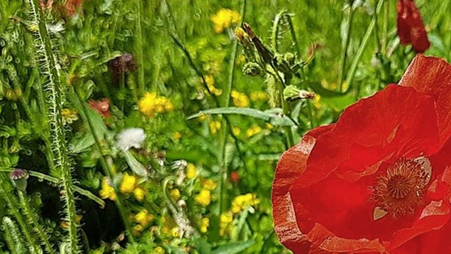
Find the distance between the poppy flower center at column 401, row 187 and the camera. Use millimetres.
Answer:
Approx. 346mm
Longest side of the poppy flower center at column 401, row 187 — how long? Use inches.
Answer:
Approx. 1.0in
